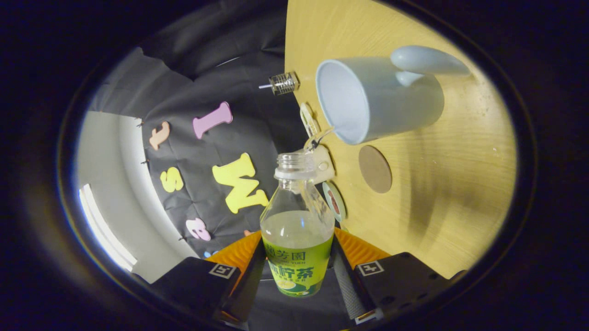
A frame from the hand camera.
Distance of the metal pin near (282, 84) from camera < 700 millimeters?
yes

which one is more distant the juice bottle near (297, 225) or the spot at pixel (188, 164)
spot at pixel (188, 164)

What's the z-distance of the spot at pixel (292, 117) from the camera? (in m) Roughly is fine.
0.74

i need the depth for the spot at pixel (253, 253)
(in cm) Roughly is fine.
8

